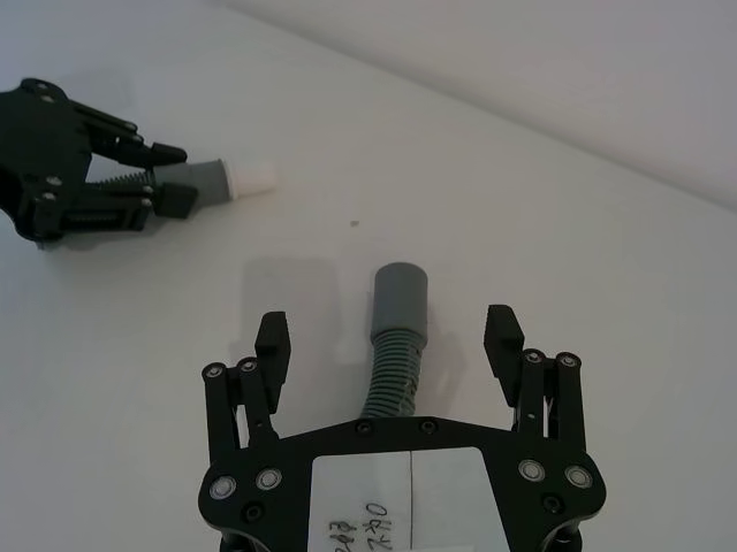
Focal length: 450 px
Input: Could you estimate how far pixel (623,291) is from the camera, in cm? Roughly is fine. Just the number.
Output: 25
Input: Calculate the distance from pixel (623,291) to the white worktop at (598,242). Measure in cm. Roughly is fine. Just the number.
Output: 3
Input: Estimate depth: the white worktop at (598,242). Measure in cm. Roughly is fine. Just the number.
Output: 27
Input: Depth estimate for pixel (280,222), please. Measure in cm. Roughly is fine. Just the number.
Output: 24
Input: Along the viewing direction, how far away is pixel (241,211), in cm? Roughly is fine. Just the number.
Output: 25
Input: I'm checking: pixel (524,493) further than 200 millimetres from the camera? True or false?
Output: False.
